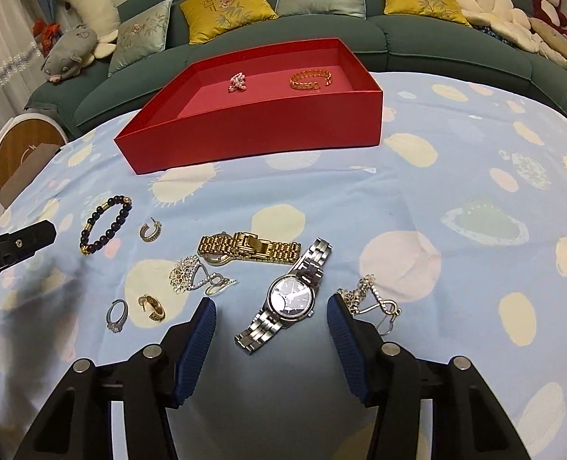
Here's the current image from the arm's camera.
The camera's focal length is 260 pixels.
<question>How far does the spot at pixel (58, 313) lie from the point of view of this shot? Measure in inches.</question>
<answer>5.7 in</answer>
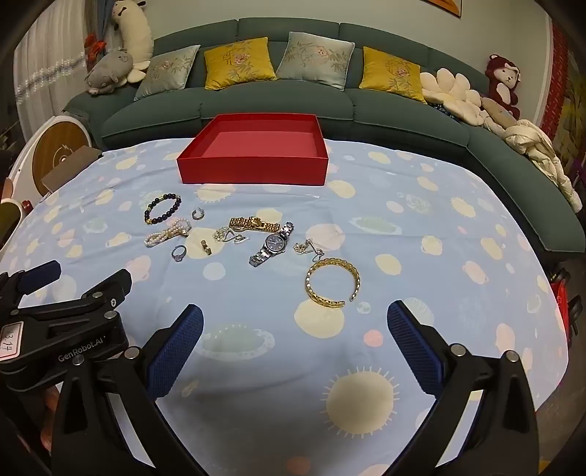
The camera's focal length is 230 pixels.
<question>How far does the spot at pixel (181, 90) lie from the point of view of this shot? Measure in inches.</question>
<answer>38.8 in</answer>
